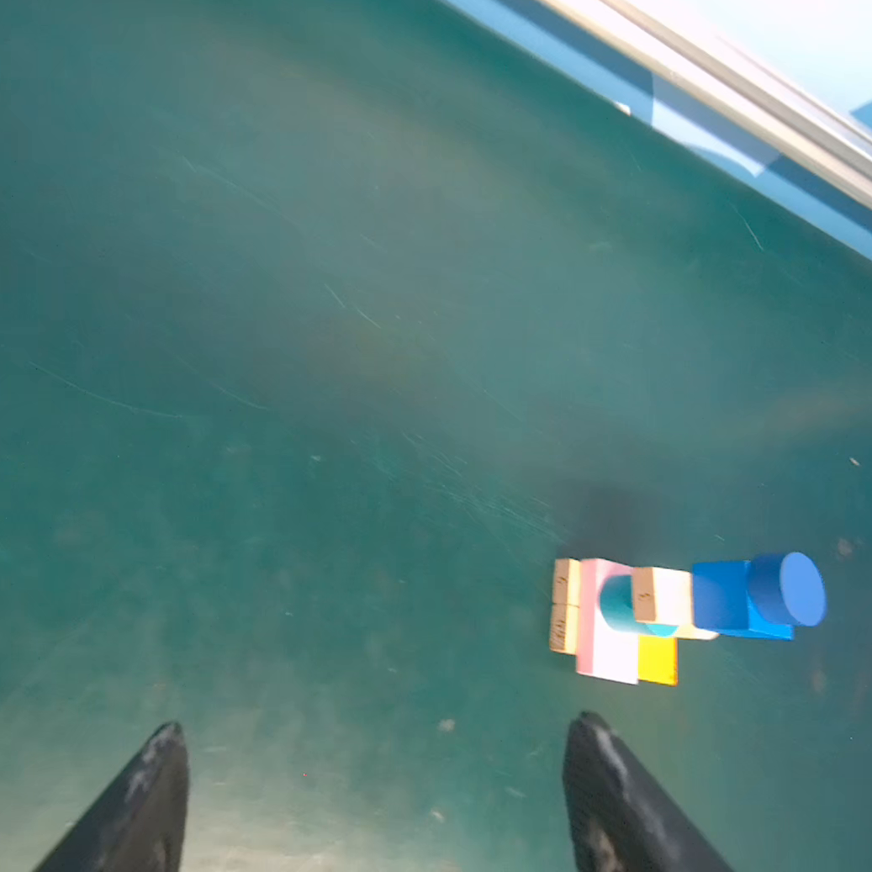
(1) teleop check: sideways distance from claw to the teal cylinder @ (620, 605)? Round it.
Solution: Roughly 13 cm to the right for the teal cylinder @ (620, 605).
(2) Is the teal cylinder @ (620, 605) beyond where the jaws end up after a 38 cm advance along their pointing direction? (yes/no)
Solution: no
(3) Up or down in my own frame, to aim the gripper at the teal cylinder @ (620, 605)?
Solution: In the gripper's own frame, pointing straight at the teal cylinder @ (620, 605) requires the gripper to move down.
